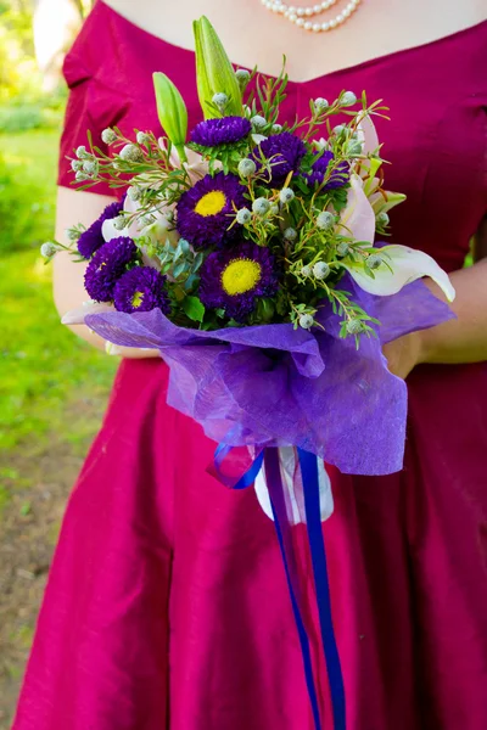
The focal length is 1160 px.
Query: How much farther away does the spot at pixel (424, 80) sit than the purple tissue paper wrap @ (290, 378)? Roughly is fine. Say it as you would aloud.
Result: one hundred ninety-eight millimetres
Query: How much farther away does the satin ribbon streamer @ (292, 571) sit than the lily bud @ (214, 72)? Roughly is fine. Say it as you would aloud.
Result: one hundred sixty-nine millimetres
Query: How much farther away does the spot at pixel (462, 170) sit than the white lily @ (392, 254)? Roughly is fine. Say it as you would aloud.
Result: two hundred seventeen millimetres
